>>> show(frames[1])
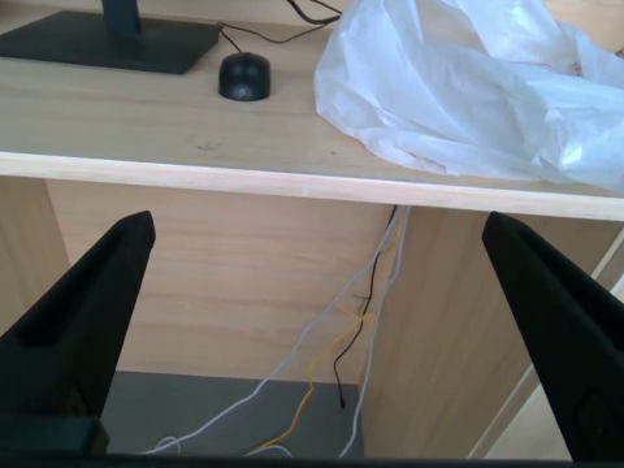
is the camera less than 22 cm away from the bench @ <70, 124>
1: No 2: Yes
1
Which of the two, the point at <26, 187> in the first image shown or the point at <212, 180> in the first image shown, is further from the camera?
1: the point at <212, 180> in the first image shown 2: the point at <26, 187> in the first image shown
2
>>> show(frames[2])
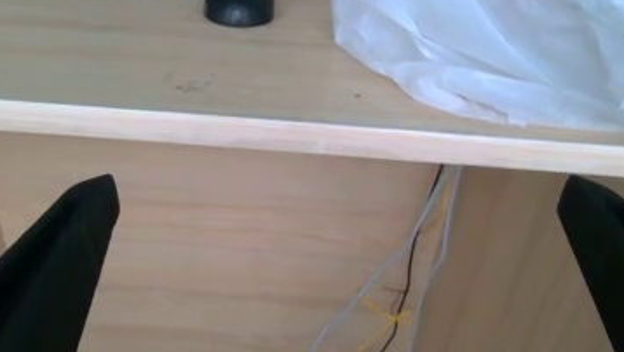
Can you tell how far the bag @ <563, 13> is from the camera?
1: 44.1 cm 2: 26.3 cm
2
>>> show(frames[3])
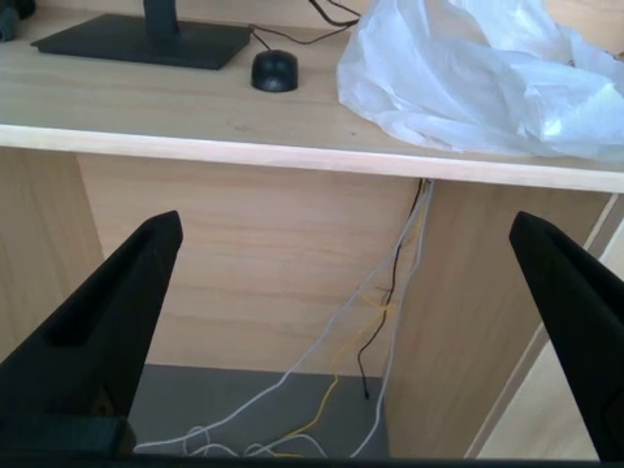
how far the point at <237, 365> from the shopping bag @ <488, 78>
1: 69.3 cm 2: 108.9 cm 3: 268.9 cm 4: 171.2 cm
2
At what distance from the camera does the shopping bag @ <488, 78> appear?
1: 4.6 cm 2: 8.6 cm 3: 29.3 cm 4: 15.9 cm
3
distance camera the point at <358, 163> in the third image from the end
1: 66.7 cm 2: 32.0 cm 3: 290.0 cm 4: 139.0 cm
2
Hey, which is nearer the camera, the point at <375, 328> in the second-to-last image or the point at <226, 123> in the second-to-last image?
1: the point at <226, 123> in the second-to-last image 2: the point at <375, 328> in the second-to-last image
1
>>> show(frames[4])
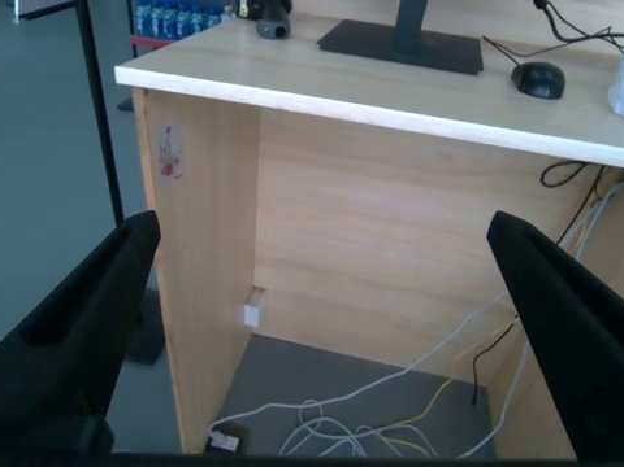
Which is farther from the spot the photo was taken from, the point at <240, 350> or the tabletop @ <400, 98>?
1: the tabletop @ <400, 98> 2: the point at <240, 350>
2
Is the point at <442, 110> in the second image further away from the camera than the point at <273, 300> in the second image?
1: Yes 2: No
2
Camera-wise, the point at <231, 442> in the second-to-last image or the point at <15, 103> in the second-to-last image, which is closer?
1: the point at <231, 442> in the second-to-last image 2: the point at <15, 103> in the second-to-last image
2
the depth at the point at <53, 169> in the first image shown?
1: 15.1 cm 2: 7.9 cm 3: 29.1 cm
3
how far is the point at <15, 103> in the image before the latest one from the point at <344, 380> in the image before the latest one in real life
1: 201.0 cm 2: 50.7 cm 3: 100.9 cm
3
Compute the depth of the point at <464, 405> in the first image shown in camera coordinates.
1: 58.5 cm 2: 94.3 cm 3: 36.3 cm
1
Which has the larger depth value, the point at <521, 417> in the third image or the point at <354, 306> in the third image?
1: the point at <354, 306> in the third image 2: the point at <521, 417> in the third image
1
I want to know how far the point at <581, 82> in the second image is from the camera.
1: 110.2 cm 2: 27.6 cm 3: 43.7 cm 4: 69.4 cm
2
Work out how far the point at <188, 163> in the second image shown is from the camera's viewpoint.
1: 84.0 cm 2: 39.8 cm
1
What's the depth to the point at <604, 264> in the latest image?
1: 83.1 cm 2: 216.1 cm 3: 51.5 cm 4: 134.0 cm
1
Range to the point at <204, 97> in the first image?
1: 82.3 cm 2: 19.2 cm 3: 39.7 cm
3
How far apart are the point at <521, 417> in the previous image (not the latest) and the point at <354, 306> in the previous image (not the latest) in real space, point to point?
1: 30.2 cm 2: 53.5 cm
2
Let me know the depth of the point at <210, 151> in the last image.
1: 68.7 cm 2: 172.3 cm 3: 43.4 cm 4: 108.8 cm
1
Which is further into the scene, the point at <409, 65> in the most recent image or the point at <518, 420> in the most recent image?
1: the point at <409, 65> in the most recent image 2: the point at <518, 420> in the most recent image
2
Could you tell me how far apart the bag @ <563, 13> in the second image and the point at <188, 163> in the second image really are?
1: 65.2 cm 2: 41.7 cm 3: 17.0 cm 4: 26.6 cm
1
